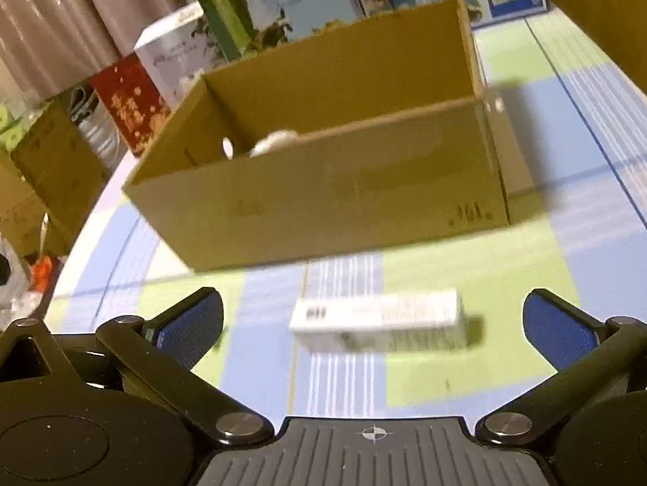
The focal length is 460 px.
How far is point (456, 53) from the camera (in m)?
0.49
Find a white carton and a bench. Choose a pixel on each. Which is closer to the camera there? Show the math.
White carton: at (378, 319), depth ≈ 30.5 cm
Bench: at (608, 212), depth ≈ 34.5 cm
Depths: 30.5 < 34.5
Closer to the camera: white carton
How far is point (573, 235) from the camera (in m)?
0.34
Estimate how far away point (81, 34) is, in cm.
142.8
